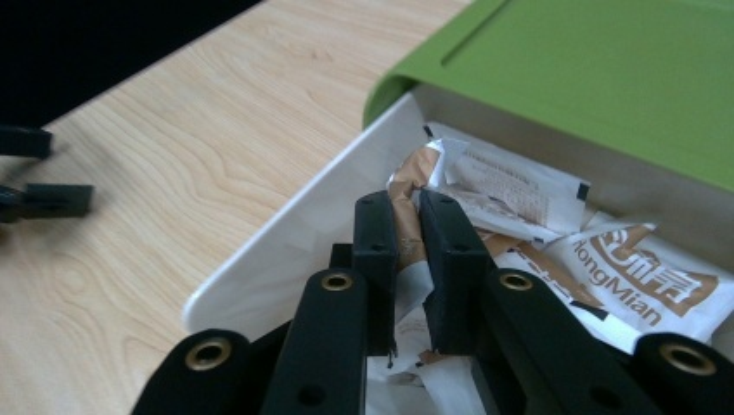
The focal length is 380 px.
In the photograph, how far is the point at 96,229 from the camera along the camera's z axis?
0.267 m

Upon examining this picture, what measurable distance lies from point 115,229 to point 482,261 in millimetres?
276

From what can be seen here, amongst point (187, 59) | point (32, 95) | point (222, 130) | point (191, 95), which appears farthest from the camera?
point (32, 95)

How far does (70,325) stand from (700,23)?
0.342 meters

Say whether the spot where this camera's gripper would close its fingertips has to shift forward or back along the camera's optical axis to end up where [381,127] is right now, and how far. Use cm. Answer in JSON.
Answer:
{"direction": "forward", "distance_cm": 2.5}

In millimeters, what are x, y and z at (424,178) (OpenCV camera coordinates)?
(19, -9, 118)

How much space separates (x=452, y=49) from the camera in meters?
0.137

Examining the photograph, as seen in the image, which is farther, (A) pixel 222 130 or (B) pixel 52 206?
(A) pixel 222 130

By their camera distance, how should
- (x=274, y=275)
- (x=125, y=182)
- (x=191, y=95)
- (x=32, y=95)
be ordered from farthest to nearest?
1. (x=32, y=95)
2. (x=191, y=95)
3. (x=125, y=182)
4. (x=274, y=275)

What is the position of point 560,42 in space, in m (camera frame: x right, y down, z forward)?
(0.073, -0.062, 0.139)

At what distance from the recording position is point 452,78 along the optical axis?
0.127 m

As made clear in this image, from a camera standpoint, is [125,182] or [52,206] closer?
[52,206]

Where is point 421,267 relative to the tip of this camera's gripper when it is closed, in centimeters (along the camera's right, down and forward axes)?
(0.4, 0.6, -2.4)

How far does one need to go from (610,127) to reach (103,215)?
0.312m

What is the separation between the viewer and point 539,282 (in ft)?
0.235

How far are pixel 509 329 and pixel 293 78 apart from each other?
34.1 cm

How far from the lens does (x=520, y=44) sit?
0.461 feet

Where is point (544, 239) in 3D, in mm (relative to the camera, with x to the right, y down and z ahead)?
(71, 12, 149)

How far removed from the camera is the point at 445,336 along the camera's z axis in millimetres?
79

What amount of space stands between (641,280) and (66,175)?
382mm

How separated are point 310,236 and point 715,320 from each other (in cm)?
12.5

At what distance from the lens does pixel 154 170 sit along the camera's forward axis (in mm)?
298

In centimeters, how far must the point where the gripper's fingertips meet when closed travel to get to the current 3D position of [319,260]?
4.3

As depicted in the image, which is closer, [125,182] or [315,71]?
[125,182]

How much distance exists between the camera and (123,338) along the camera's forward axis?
215mm

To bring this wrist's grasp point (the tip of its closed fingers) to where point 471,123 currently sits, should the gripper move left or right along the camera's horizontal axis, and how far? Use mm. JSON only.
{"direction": "right", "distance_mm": 31}

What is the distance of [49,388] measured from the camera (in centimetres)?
20.2
